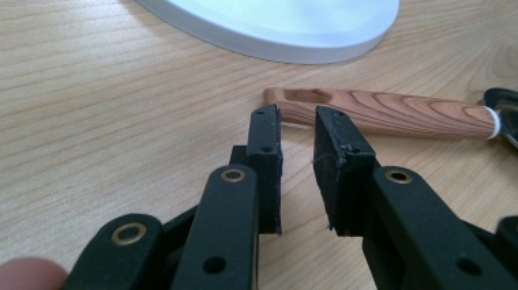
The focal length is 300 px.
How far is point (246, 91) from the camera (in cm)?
13.8
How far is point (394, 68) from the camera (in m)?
0.184
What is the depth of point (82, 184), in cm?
9.7
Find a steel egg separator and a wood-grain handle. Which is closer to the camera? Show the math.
Steel egg separator: at (517, 116), depth ~ 16.5 cm
Wood-grain handle: at (385, 113), depth ~ 13.4 cm
Compare the depths: 13.4 < 16.5
Closer: wood-grain handle
